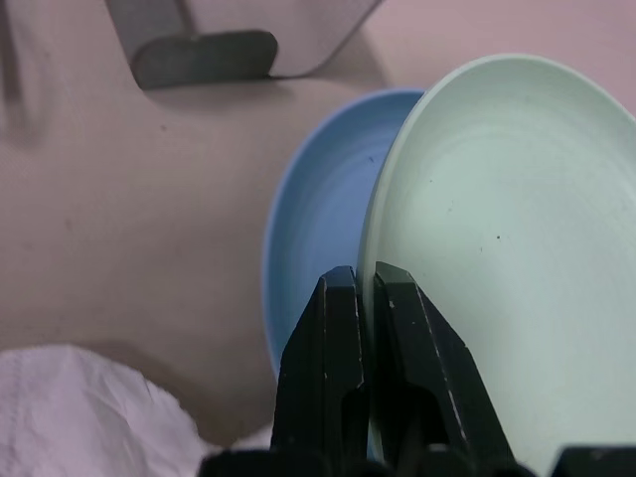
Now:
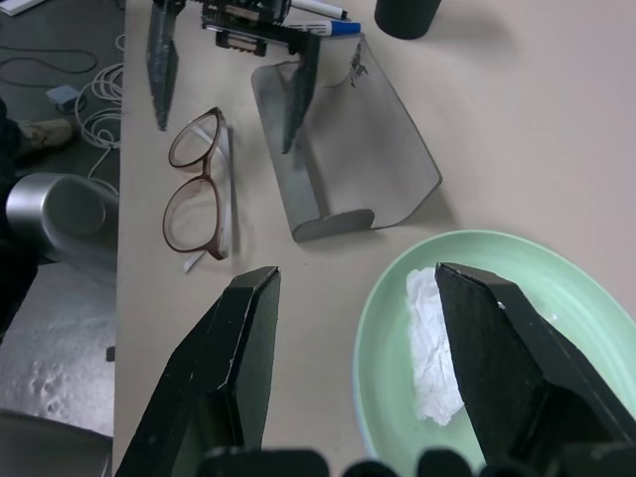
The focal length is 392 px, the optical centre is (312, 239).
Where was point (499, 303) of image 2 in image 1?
on the gripper
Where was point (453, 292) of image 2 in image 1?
on the gripper
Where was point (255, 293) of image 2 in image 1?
on the gripper
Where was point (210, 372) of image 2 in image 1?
on the gripper
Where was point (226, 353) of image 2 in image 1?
on the gripper
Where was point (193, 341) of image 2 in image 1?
on the gripper
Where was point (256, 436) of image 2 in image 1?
on the gripper
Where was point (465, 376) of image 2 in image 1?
on the gripper
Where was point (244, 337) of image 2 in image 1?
on the gripper
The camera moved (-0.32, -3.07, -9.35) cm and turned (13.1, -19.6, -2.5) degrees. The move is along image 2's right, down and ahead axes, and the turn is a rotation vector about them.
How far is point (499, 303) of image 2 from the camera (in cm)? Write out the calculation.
Match in image 1: it moves with the camera, so can't triangulate
Depth: about 6.6 cm
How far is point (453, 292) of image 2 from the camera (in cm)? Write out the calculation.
Match in image 1: it moves with the camera, so can't triangulate
Depth: about 8.4 cm
